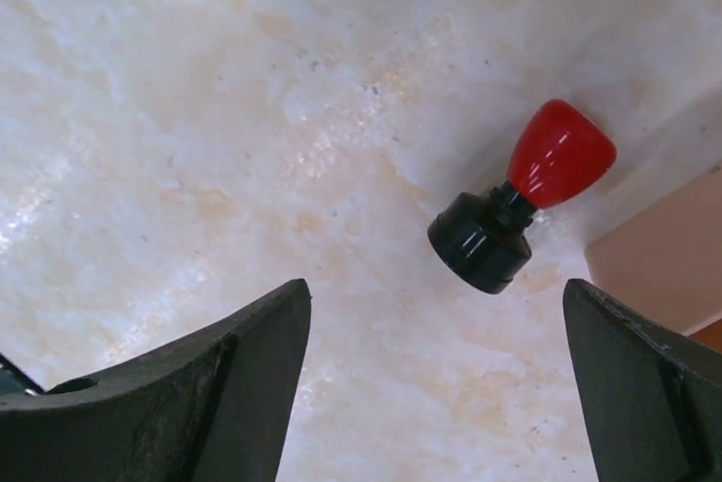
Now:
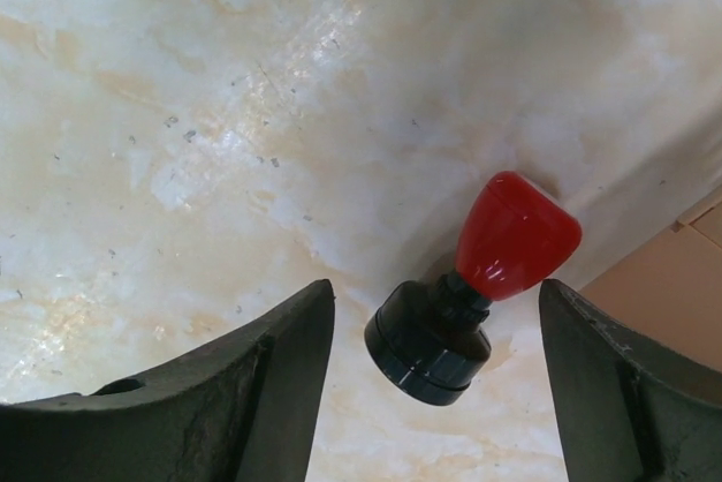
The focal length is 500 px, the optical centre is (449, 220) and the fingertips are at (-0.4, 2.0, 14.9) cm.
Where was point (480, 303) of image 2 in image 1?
[527, 210]
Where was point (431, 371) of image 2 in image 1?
[484, 264]
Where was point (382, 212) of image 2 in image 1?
[454, 136]
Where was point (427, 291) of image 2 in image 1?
[482, 199]
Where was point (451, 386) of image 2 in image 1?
[500, 277]
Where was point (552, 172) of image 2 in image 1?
[601, 112]
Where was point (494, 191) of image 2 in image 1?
[544, 115]
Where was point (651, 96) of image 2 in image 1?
[695, 48]
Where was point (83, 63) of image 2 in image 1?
[247, 7]
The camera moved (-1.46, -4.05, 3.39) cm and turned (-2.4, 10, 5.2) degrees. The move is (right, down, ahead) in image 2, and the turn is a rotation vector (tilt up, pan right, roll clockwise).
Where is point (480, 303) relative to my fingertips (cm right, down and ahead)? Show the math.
Match in image 1: (527, 210)
Lens distortion: small
With the camera's turn undone = (527, 210) rotated by (2.4, -10, -5.2) degrees = (437, 186)
Shift in y = 186 - 303 = -117 px
Pixels from centre = 186 - 220 = -34 px
Depth = (focal length × move down - pixels from centre × move ahead) / shift = (500 × (-4.05) - (-34) × 3.39) / (-117) = (-2025 - (-115.26)) / (-117) = -1909.74 / (-117) = 16.3 cm
Right of the camera = (x - centre x) × depth / focal length = (480 - 449) × 16.3 / 500 = 1.0 cm
Down from the camera = (y - centre y) × depth / focal length = (303 - 220) × 16.3 / 500 = 2.7 cm
From the fingertips = (right, down, depth) - fingertips = (1.0, 2.7, 16.3) - (-0.4, 2.0, 14.9) = (1.4, 0.7, 1.4) cm
Between the fingers? maybe
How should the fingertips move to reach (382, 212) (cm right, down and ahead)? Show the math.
Match in image 1: (454, 136)
Lens distortion: small
With the camera's turn undone = (454, 136) rotated by (2.4, -10, -5.2) degrees = (357, 117)
Shift in y = 117 - 212 = -95 px
Pixels from centre = 117 - 220 = -103 px
Depth = (focal length × move down - pixels from centre × move ahead) / shift = (500 × (-4.05) - (-103) × 3.39) / (-95) = (-2025 - (-349.17)) / (-95) = -1675.83 / (-95) = 17.6 cm
Right of the camera = (x - centre x) × depth / focal length = (382 - 449) × 17.6 / 500 = -2.4 cm
Down from the camera = (y - centre y) × depth / focal length = (212 - 220) × 17.6 / 500 = -0.3 cm
From the fingertips = (right, down, depth) - fingertips = (-2.4, -0.3, 17.6) - (-0.4, 2.0, 14.9) = (-2.0, -2.3, 2.7) cm
Between the fingers? no
